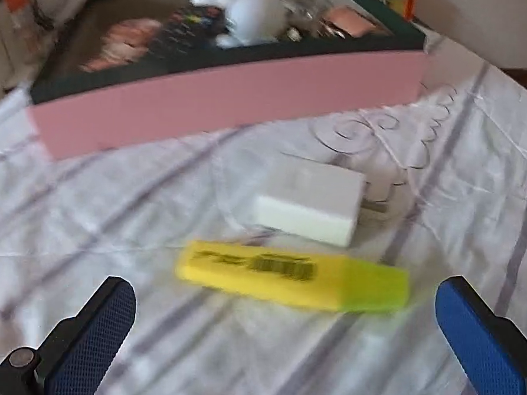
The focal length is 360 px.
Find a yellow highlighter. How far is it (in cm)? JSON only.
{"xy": [328, 283], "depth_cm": 14.8}
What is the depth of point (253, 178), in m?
0.210
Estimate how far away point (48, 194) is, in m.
0.195
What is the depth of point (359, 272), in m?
0.152
